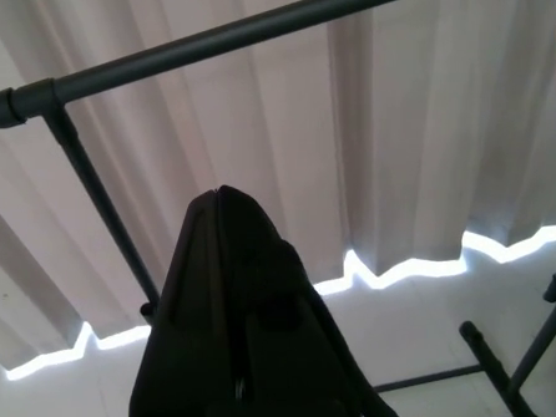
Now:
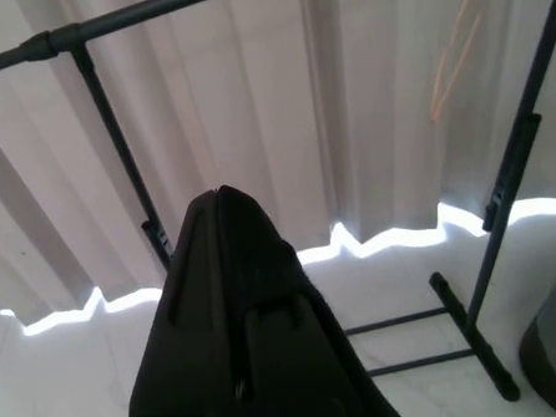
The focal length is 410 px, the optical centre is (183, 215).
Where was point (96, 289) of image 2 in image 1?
[86, 324]
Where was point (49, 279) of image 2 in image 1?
[33, 322]
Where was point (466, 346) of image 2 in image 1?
[508, 415]
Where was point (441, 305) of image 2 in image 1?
[476, 362]
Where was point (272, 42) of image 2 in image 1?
[297, 70]
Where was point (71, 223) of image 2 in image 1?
[57, 265]
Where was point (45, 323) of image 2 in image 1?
[30, 366]
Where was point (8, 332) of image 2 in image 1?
out of view
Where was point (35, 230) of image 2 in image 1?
[16, 272]
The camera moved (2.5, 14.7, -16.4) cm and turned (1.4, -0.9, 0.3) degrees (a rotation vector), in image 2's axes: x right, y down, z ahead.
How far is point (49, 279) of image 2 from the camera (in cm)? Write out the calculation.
In image 1: (33, 322)
Lens distortion: small
Without the rotation = (33, 322) rotated by (-1.4, 0.9, -0.3) degrees = (40, 333)
Disparity in y = 333 - 279 = 54 px
Pixels from centre = 333 - 215 = 118 px
Depth = (focal length * move down - pixels from centre * move ahead) / disparity = (410 * 14.7 - 118 * (-16.4)) / 54 = (6027 - (-1935.2)) / 54 = 7962.2 / 54 = 147.4 cm
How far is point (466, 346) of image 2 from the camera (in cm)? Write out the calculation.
In image 1: (508, 415)
Lens distortion: small
Without the rotation = (508, 415) rotated by (-1.4, 0.9, -0.3) degrees = (524, 428)
Disparity in y = 428 - 346 = 82 px
Pixels from centre = 428 - 215 = 213 px
Depth = (focal length * move down - pixels from centre * move ahead) / disparity = (410 * 14.7 - 213 * (-16.4)) / 82 = (6027 - (-3493.2)) / 82 = 9520.2 / 82 = 116.1 cm
